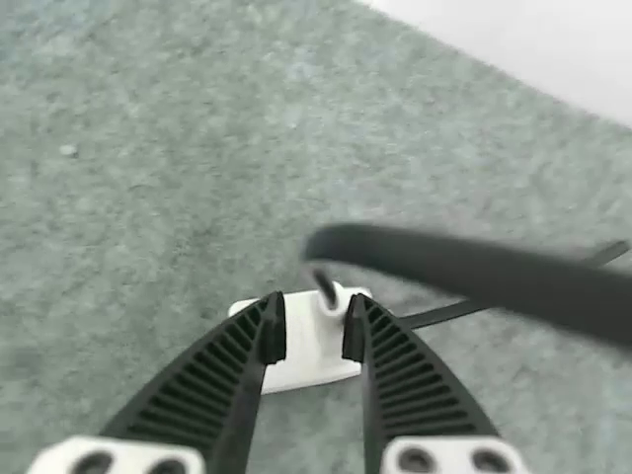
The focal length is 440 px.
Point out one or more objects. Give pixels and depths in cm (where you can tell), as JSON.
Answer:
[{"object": "blurred black cable", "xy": [474, 272]}, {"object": "white block", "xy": [296, 346], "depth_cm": 15.5}]

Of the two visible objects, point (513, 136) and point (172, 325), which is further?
point (513, 136)

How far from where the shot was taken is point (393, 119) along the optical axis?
0.709 feet

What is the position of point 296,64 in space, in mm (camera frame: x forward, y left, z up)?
(221, 14, 86)

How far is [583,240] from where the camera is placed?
0.676ft

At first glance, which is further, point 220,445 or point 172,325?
point 172,325

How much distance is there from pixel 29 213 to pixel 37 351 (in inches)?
2.09

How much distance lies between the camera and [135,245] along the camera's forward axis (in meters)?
0.171

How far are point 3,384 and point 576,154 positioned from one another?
263 mm

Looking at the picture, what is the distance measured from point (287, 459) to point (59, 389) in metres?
0.079

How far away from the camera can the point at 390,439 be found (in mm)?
81

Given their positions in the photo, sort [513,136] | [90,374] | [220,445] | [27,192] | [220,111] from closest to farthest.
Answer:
1. [220,445]
2. [90,374]
3. [27,192]
4. [220,111]
5. [513,136]

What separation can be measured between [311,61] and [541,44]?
14.1 cm

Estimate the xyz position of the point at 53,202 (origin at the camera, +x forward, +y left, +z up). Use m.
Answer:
(0.173, 0.105, 0.013)

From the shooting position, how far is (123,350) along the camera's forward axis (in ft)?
0.511

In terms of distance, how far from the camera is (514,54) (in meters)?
0.252

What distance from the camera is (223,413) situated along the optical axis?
3.41 inches

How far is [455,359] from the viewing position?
0.566ft
